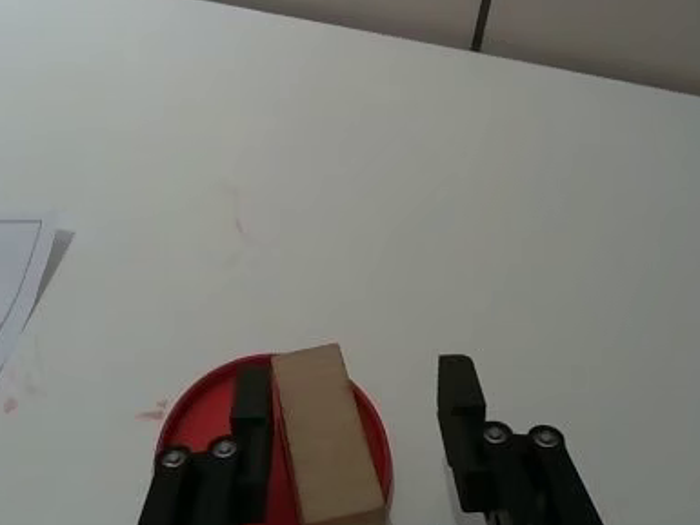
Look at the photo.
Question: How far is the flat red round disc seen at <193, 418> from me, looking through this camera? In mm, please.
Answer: 215mm, roughly.

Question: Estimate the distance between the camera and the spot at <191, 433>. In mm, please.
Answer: Roughly 211mm.

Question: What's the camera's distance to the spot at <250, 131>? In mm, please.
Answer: The camera is 310mm from the spot at <250, 131>.

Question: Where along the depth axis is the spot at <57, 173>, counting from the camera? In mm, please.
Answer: Maybe 284mm.

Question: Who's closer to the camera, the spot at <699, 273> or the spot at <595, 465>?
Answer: The spot at <595, 465> is closest.

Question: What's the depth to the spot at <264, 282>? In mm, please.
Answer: That's 268mm.

